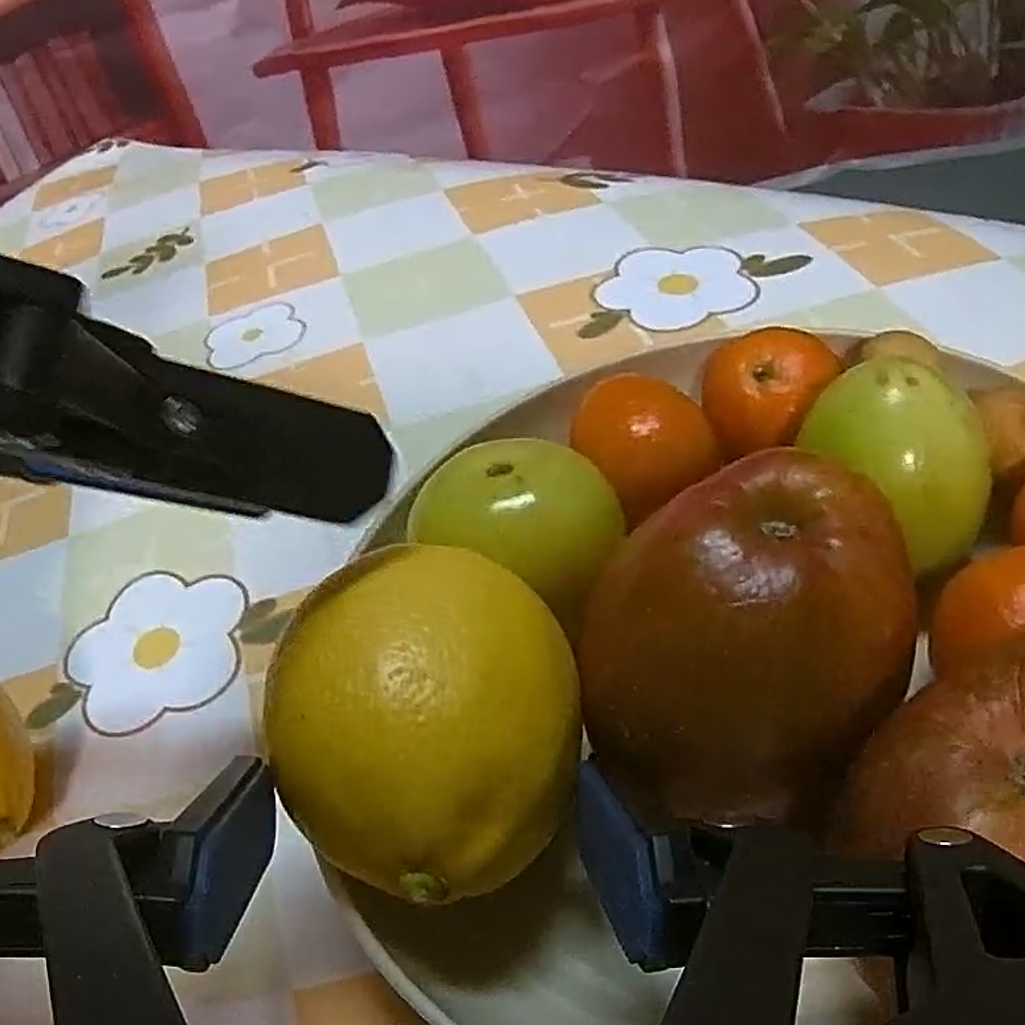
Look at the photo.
Against the fruit plate @ (526,964), is the large lemon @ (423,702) down or up in the picture?

Up

Is the width of the large lemon small enough for fingers that open to 0.99 in?

No

